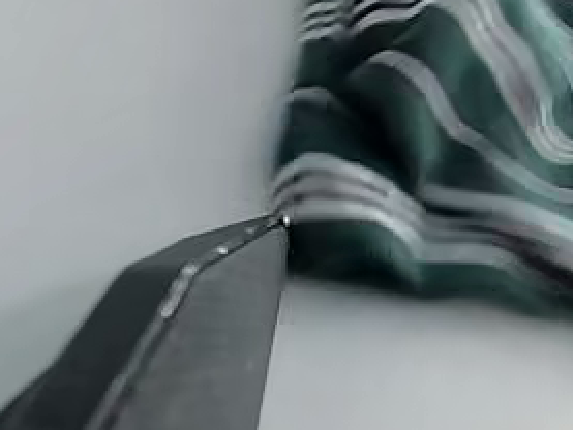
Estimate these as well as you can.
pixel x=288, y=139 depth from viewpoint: 12.3 centimeters
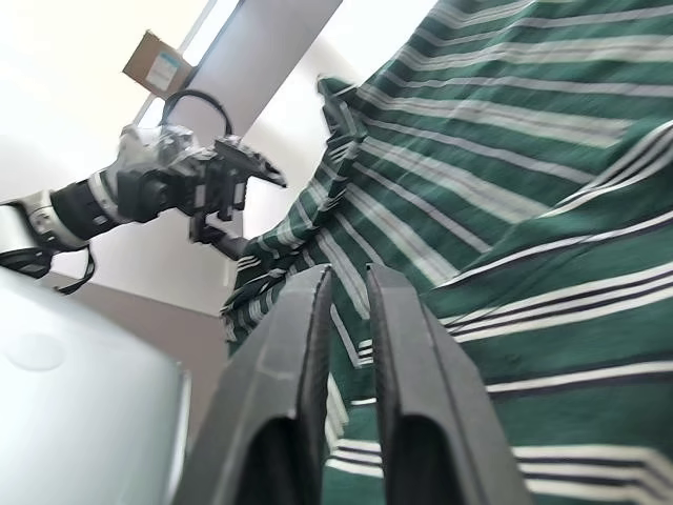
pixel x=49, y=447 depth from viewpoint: 13.1 centimeters
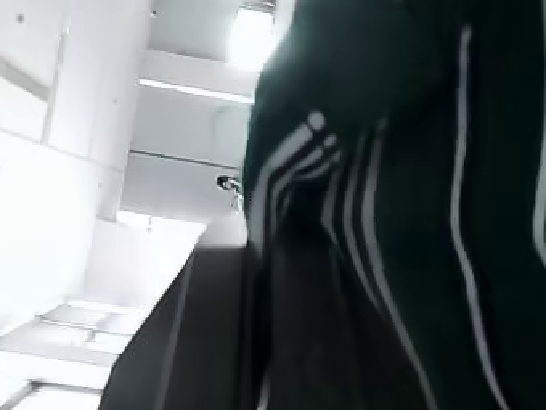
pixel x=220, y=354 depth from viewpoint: 6.3 centimeters
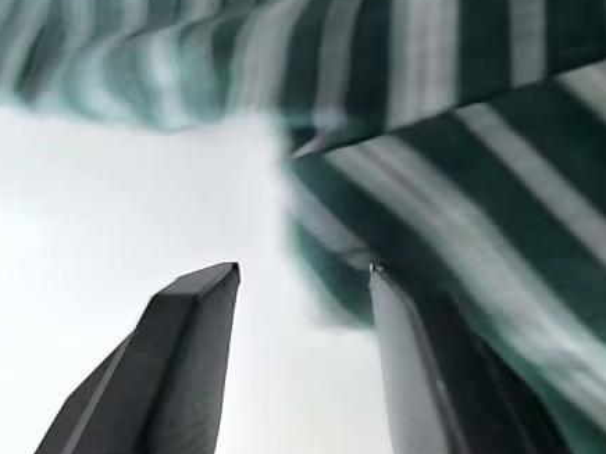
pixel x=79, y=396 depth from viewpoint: 5.9 centimeters
